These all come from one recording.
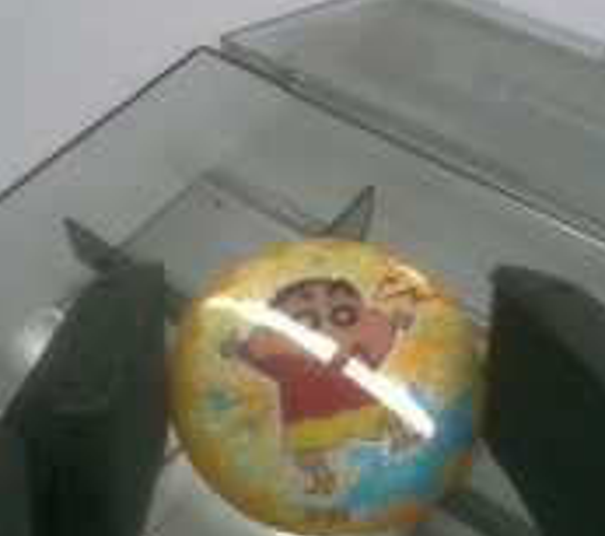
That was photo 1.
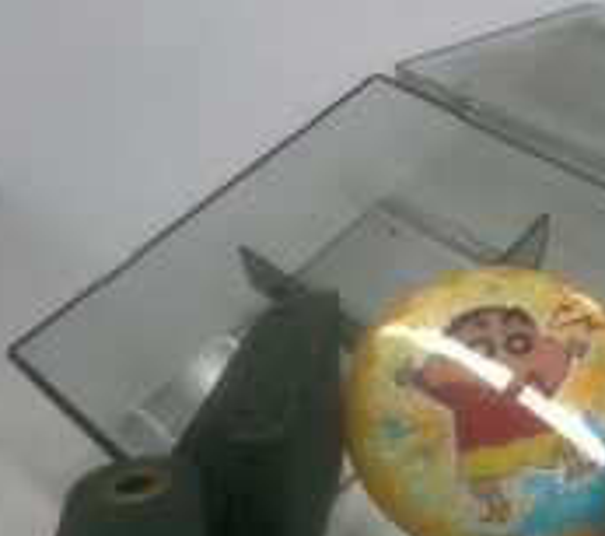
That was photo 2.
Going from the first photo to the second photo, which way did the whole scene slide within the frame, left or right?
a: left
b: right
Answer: b
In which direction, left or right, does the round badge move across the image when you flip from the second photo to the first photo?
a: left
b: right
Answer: a
